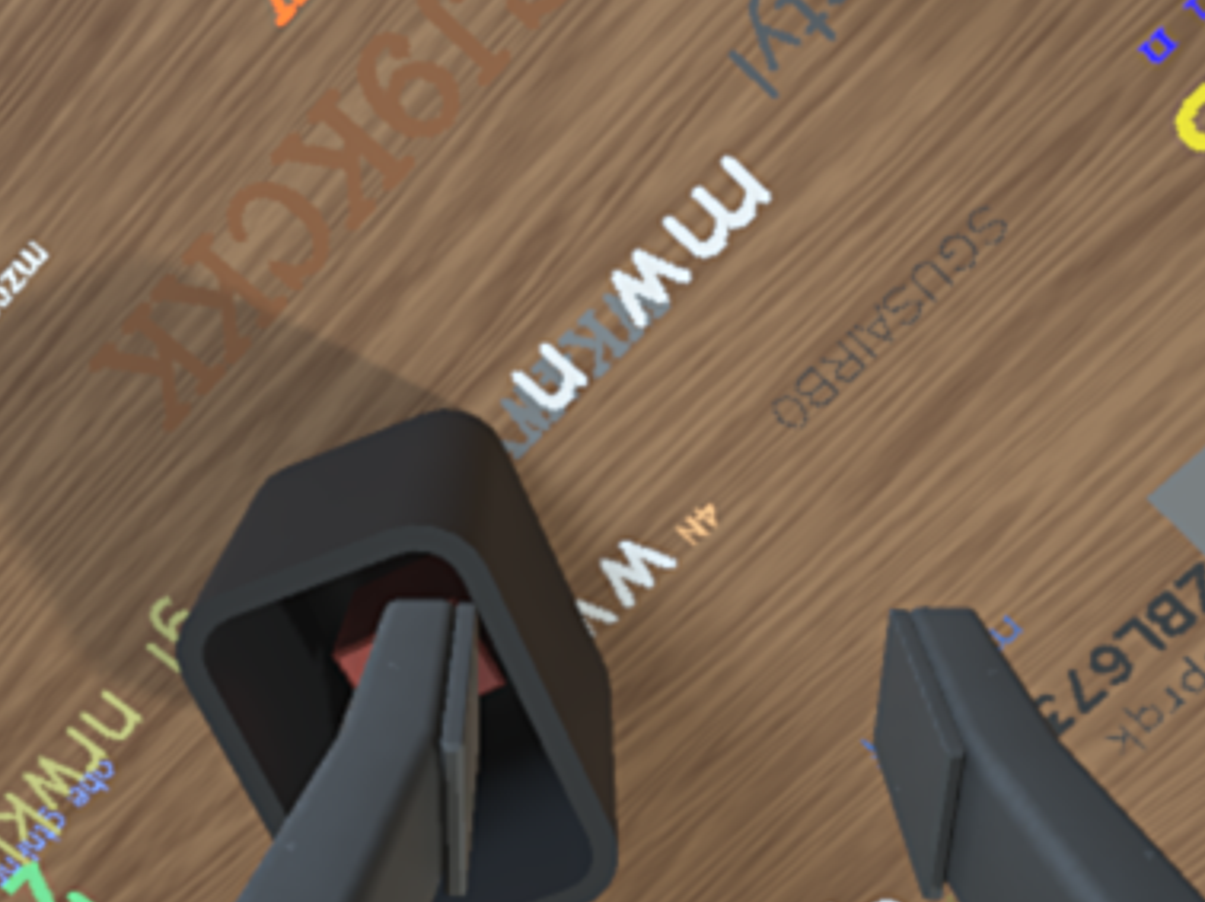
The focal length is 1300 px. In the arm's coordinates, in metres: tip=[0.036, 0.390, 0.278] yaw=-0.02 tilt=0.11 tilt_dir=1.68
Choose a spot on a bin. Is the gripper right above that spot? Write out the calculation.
Bin: pixel (304, 696)
Where the gripper would land: (617, 233)
Gap right in the image ≈ -0.079 m
Gap up in the image ≈ -0.116 m
Image right, in the arm's axes = (cos(yaw), sin(yaw)) = (cos(-0.02), sin(-0.02)) = (1.000, -0.020)
Image up, in the arm's axes = (-sin(yaw), cos(yaw)) = (0.020, 1.000)
Move = gap right × image right + gap up × image up = -0.079 × (1.000, -0.020) + (-0.116) × (0.020, 1.000) = (-0.081, -0.114) m
Goal = tip + move = (0.036, 0.390) + (-0.081, -0.114) = (-0.045, 0.276) m
Length of the move = √((-0.081)² + (-0.114)²) = 0.140 m
Lined up (within 0.02 m)? 0.140 ≥ 0.02, so no
